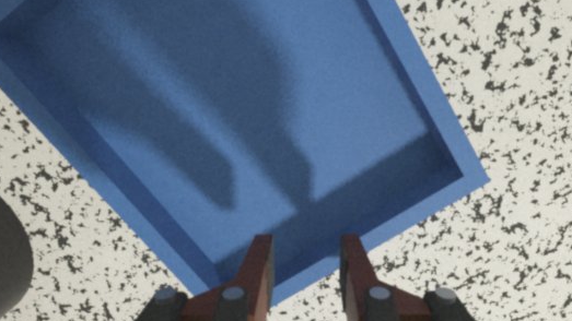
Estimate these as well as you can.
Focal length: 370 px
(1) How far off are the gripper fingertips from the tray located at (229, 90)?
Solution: 6.1 cm
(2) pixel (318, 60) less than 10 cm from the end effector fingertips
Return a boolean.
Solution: True
